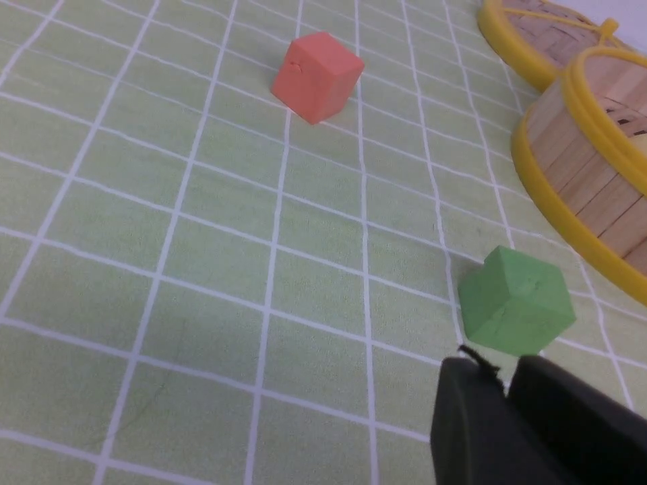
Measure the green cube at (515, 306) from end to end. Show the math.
Actual span ≈ 4.8 cm
Edge pixels: (500, 351), (532, 256)
Apparent span = √((532 - 500)² + (351 - 256)²) = 100 px
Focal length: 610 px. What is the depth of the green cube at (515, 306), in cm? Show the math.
Depth = focal length × actual span / apparent span = 610 × 4.8 / 100 = 29.3 cm
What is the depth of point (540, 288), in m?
0.281
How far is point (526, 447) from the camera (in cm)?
8.7
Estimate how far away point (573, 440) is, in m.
0.090
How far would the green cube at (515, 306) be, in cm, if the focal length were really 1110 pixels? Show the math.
Depth = focal length × actual span / apparent span = 1110 × 4.8 / 100 = 53.3 cm
